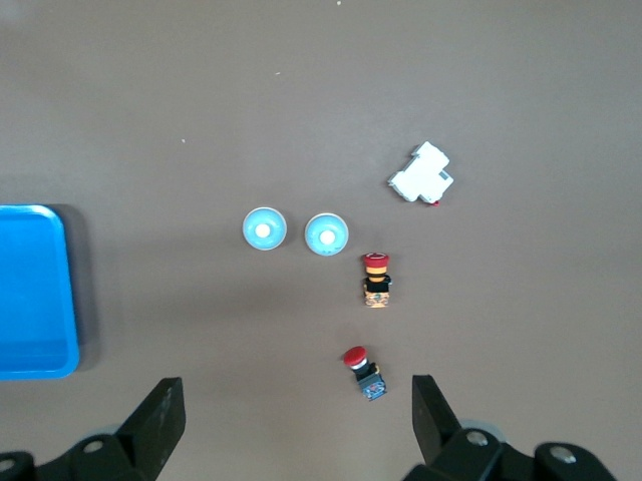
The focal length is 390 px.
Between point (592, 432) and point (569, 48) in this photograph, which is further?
point (592, 432)

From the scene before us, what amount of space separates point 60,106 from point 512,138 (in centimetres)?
65.8

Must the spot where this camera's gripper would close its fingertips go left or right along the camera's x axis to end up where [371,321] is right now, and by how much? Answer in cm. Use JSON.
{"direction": "right", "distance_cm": 8.6}

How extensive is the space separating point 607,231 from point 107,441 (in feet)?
2.274

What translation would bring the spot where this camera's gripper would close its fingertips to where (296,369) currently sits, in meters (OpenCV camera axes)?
(-0.032, 0.143, 0.454)

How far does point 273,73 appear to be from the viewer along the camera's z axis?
21.70 inches

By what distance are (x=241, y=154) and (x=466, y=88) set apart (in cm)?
34.0

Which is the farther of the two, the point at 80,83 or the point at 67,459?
the point at 80,83

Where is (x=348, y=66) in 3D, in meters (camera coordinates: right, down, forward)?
(0.036, -0.250, 0.550)

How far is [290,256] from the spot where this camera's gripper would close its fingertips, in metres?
0.432

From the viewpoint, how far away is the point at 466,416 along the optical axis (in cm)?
63.1

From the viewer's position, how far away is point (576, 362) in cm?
61.9

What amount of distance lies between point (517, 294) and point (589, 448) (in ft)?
0.988

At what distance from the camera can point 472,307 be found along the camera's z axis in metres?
0.605

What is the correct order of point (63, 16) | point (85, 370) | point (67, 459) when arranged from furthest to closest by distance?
point (85, 370)
point (63, 16)
point (67, 459)

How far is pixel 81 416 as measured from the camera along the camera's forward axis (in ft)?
2.059

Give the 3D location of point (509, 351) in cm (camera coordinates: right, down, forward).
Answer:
(29.6, 17.4, 61.5)

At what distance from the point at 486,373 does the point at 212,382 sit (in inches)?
17.33

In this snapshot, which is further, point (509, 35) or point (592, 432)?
point (592, 432)

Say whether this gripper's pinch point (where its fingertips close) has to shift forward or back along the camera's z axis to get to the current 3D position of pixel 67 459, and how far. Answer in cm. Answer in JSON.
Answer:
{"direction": "back", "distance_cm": 6.4}

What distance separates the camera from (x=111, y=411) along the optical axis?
62.6 cm

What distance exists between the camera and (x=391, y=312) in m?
0.605

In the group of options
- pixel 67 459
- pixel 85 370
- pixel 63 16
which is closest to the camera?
pixel 67 459

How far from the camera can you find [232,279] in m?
0.596

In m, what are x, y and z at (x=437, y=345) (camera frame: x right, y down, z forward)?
(0.182, 0.164, 0.613)

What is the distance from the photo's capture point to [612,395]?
0.627 metres

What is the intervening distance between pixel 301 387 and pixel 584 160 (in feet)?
1.819
